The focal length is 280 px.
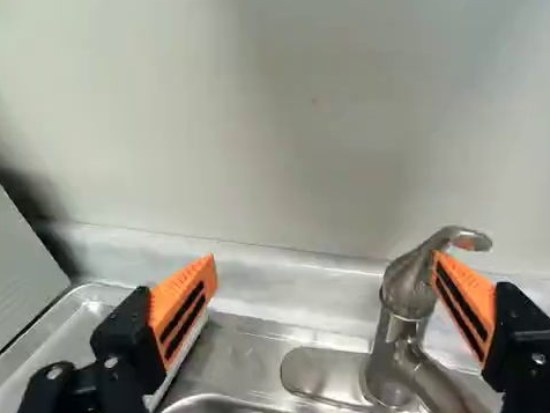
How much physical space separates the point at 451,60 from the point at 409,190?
0.411ft

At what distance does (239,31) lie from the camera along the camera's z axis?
24.0cm

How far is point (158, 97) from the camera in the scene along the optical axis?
0.304m

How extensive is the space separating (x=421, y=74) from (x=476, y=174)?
11.2cm

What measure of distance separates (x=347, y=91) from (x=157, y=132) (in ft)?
0.709

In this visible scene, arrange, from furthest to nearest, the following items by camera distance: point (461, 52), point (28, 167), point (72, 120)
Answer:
point (28, 167) > point (72, 120) > point (461, 52)

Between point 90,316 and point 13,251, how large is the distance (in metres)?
0.133

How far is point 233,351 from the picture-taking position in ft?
1.202

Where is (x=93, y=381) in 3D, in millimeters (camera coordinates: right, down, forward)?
(-66, 65, 114)

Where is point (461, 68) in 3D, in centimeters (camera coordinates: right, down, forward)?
(15.0, -11.2, 19.6)

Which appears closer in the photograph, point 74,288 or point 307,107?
point 307,107

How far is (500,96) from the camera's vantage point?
196mm

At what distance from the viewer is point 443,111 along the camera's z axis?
21.8 cm

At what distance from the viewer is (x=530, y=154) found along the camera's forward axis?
0.691 ft

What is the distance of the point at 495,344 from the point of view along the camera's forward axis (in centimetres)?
10.1

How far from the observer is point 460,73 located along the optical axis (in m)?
0.198

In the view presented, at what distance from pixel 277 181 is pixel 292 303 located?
0.183 metres

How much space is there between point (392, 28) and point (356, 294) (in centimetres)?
29.7

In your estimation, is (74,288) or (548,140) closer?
(548,140)

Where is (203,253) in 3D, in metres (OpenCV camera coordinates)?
(-0.095, 0.065, 0.403)

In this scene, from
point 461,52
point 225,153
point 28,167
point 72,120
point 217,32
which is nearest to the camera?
point 461,52

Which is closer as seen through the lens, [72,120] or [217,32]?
[217,32]

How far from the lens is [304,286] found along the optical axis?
371 millimetres
